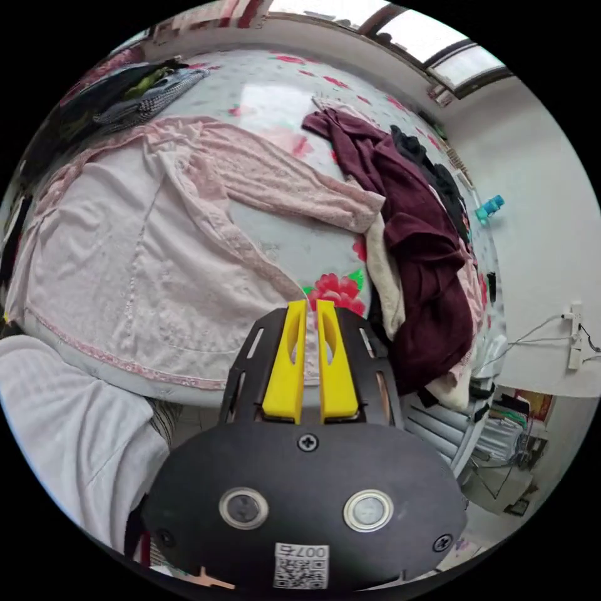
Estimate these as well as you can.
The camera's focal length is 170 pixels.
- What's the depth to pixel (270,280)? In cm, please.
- Approximately 24.5 cm.
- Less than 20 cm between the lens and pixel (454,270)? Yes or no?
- no
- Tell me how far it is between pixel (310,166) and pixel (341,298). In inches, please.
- The distance is about 10.5 in.
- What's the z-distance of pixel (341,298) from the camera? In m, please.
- That's 0.289 m.
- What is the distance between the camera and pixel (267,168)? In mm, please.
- Maybe 258 mm.
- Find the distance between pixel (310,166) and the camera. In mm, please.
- 282 mm.
